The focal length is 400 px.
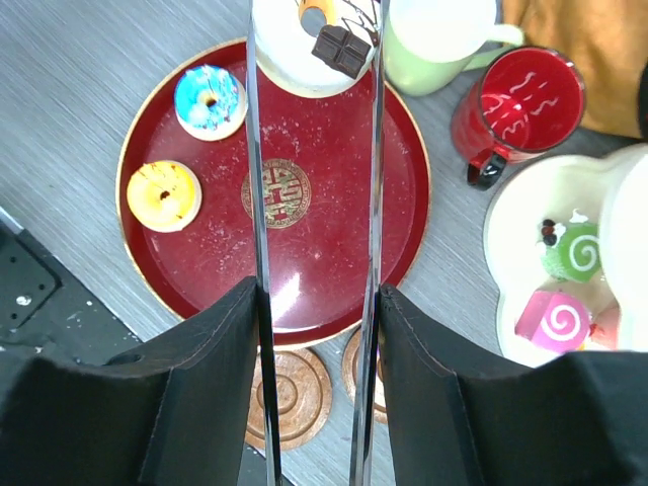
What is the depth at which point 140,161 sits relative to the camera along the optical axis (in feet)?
1.299

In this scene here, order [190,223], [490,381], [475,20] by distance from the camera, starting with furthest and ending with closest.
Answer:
[190,223]
[475,20]
[490,381]

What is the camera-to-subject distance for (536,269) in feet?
1.294

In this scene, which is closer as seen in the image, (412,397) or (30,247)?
(412,397)

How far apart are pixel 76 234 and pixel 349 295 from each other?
0.286m

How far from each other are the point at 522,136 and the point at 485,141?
76 mm

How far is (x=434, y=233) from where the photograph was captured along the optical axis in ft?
1.317

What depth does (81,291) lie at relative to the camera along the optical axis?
40.2cm

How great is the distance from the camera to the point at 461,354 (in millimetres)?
80

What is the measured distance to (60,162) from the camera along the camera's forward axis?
1.328ft

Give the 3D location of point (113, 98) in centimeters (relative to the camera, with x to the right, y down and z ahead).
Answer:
(-21.9, -14.9, 40.6)

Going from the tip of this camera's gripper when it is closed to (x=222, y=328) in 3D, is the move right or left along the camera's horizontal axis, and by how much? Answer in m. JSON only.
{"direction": "left", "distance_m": 0.022}

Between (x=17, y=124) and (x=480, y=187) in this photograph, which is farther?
(x=17, y=124)

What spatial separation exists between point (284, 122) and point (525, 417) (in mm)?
388

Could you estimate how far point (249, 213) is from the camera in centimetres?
39.8

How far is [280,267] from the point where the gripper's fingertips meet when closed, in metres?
0.251

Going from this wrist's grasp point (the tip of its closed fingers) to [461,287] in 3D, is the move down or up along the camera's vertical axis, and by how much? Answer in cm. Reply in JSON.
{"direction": "down", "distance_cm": 2.7}

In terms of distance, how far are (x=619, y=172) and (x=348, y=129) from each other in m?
0.231

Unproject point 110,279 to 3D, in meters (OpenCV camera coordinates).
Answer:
(-0.219, 0.038, 0.402)

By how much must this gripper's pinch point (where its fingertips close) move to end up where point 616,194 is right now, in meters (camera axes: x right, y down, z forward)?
(0.195, -0.049, 0.110)

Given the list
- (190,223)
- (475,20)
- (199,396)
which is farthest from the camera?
(190,223)

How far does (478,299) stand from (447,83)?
0.212 m

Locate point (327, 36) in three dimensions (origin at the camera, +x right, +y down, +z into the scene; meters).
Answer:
(0.001, -0.102, 0.196)

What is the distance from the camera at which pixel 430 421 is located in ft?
0.238

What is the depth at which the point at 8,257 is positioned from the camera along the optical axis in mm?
397

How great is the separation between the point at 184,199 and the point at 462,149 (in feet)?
0.888

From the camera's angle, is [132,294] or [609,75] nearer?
[609,75]
